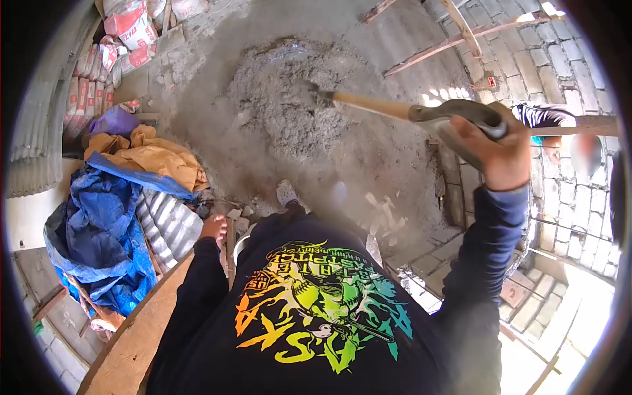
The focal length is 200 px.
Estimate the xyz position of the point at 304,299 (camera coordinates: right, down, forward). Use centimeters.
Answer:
(-1.5, 11.5, 21.9)

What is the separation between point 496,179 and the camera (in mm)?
149

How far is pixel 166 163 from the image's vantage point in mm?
928

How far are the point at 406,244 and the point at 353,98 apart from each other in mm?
1403

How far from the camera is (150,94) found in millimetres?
1051

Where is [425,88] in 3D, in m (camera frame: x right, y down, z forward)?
(0.960, -1.005, 1.406)

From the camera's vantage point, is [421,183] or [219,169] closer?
[219,169]

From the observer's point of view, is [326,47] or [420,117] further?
[326,47]

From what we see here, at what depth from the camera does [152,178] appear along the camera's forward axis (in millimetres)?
827

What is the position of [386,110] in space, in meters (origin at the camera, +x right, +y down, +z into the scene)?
(0.172, -0.228, 0.447)

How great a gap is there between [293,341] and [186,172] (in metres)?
1.234

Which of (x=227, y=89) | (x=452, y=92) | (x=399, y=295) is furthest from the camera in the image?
(x=452, y=92)

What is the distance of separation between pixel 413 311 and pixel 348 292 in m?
0.095

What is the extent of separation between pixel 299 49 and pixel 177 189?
119.8 cm

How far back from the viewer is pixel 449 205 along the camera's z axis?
61.27 inches

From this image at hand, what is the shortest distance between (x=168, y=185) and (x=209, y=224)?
0.604 metres

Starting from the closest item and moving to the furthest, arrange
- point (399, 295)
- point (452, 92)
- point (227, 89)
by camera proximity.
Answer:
point (399, 295), point (227, 89), point (452, 92)

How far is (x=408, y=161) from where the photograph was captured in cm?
147.3

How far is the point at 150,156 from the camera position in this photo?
33.75 inches

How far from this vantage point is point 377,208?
1.475 metres

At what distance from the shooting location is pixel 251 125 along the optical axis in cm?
125.4

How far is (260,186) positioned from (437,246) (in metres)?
1.428

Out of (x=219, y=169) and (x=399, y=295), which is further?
(x=219, y=169)
